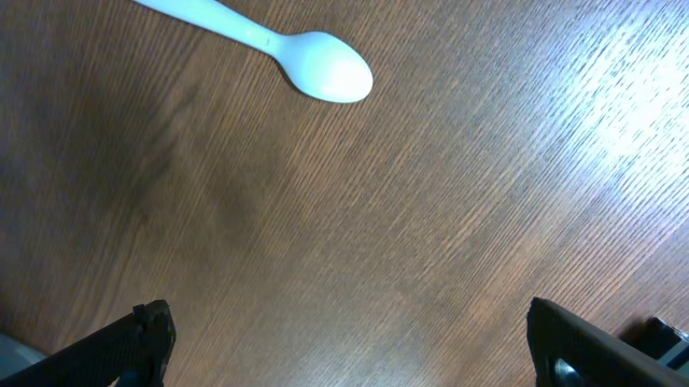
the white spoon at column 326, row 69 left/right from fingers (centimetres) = left: 0.9
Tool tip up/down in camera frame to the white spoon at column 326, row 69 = up
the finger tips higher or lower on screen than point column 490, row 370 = higher
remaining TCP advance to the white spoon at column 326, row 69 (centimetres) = 12.8
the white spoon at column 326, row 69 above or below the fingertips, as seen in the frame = above
